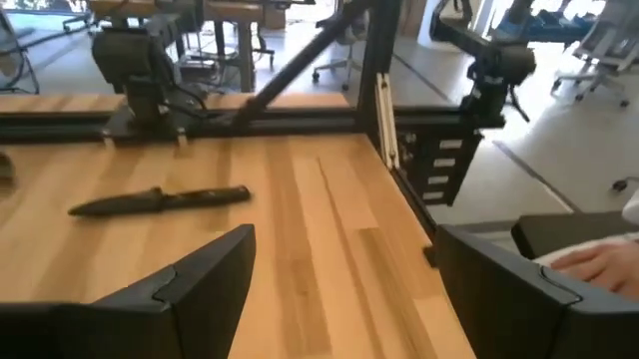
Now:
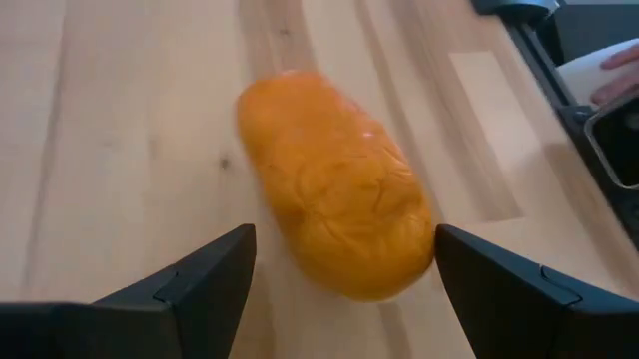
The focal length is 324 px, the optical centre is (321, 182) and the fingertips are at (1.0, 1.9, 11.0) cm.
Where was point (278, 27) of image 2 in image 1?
[301, 290]
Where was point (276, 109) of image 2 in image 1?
out of view
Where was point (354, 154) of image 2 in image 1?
out of view
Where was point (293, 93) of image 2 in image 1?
out of view
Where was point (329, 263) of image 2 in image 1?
out of view
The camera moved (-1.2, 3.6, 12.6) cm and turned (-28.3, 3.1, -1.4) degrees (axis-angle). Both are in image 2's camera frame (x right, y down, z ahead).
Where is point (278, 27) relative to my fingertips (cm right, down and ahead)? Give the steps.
Same point in image 1: (301, 290)
Lens distortion: small
Corrected for the turn = (301, 290) rotated by (28.3, -3.1, 1.4) degrees = (283, 125)
Disparity in y = 125 - 27 = 98 px
Pixels from centre = 125 - 182 = -57 px
Depth = (focal length × move down - pixels from centre × move ahead) / disparity = (324 × 3.6 - (-57) × 12.6) / 98 = (1166.4 - (-718.2)) / 98 = 1884.6 / 98 = 19.2 cm
Right of the camera = (x - centre x) × depth / focal length = (278 - 321) × 19.2 / 324 = -2.5 cm
Down from the camera = (y - centre y) × depth / focal length = (27 - 182) × 19.2 / 324 = -9.2 cm
From the fingertips = (right, down, depth) - fingertips = (-2.5, -9.2, 19.2) - (1.0, 1.9, 11.0) = (-3.5, -11.1, 8.2) cm
Between the fingers? no
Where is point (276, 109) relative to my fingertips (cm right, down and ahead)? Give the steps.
Same point in image 1: out of view, so can't triangulate
Estimated depth ≈ 10.6 cm
Right of the camera = (x - centre x) × depth / focal length = (276 - 321) × 10.6 / 324 = -1.5 cm
Down from the camera = (y - centre y) × depth / focal length = (109 - 182) × 10.6 / 324 = -2.4 cm
From the fingertips = (right, down, depth) - fingertips = (-1.5, -2.4, 10.6) - (1.0, 1.9, 11.0) = (-2.5, -4.3, -0.4) cm
Between the fingers? no
